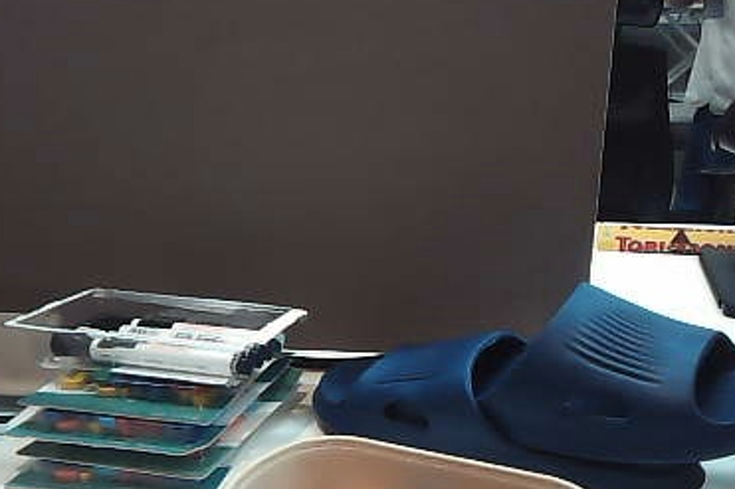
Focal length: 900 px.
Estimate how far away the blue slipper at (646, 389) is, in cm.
56.5
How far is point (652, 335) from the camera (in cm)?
53.6
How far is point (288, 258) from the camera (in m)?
0.723
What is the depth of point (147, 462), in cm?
56.4
